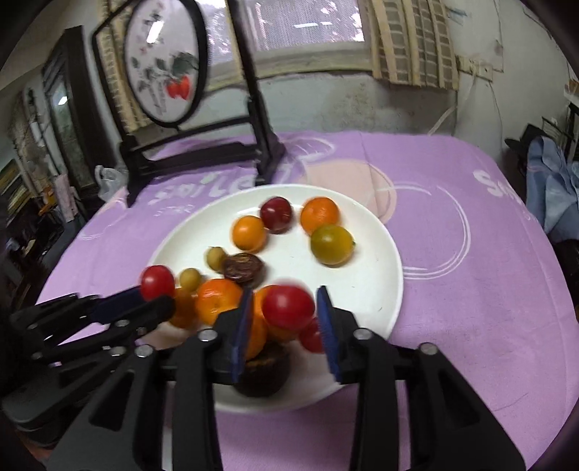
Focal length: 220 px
Compared with the green-yellow fruit seen at (332,245), is the surface at (347,212) farther from the camera? Return JSON. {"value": true}
Compared with the black wooden stand seen at (202,152), is the red tomato seen at (156,282) farther from the camera? Return JSON. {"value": false}
Compared with the surface at (215,159), is the white plate seen at (365,275) farther from the camera? Return JSON. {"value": false}
